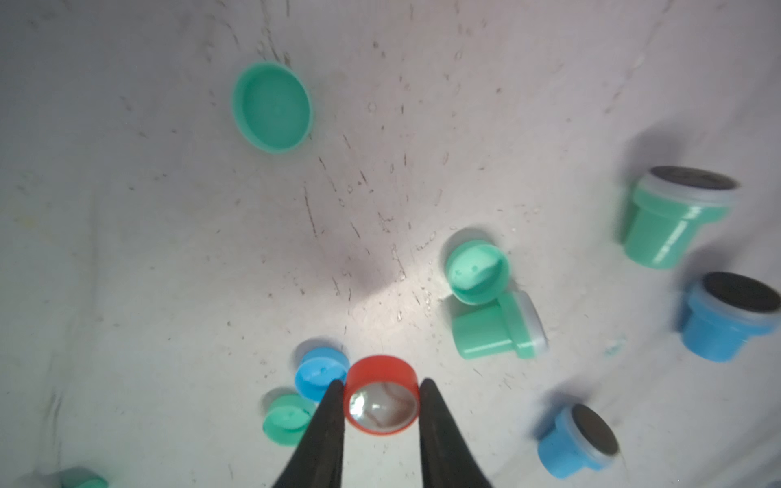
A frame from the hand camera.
Tell me how wide the red cap near 380,385 is.
=> About 0.9 inches.
Tell me which of the blue cap near 323,367 and the red cap near 380,385 sits nearer to the lens.
=> The red cap.
